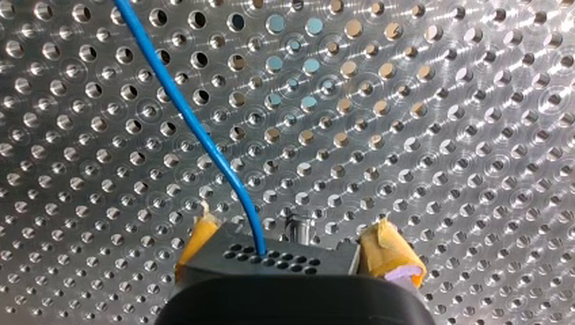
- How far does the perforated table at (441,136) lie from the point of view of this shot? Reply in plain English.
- The range from the camera to the perforated table at (441,136) is 232 mm.
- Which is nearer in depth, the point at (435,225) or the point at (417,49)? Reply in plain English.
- Looking at the point at (435,225) and the point at (417,49), what sits nearer the lens is the point at (417,49).
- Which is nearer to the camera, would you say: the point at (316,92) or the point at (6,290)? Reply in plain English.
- In the comparison between the point at (316,92) and the point at (6,290), the closer to the camera is the point at (316,92).
